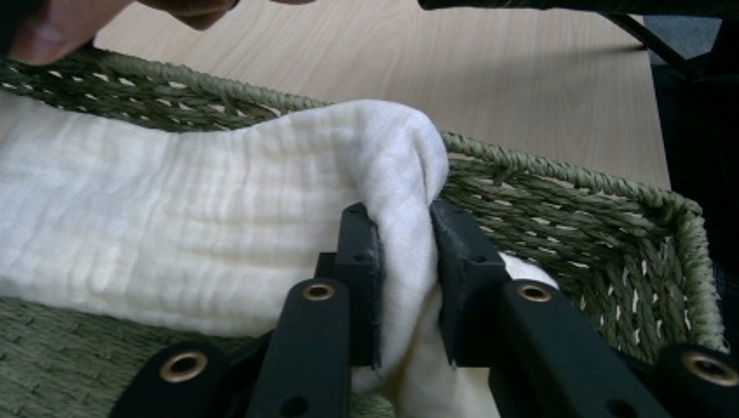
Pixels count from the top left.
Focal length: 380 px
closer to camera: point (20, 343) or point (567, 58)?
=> point (20, 343)
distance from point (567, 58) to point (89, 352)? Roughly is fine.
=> 42 cm
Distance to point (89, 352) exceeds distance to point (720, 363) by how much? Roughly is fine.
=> 13 cm
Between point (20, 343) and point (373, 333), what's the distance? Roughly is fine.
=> 22 cm
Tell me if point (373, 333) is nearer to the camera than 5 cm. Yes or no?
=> no
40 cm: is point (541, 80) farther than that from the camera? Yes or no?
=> no
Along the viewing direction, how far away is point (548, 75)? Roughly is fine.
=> 34 cm
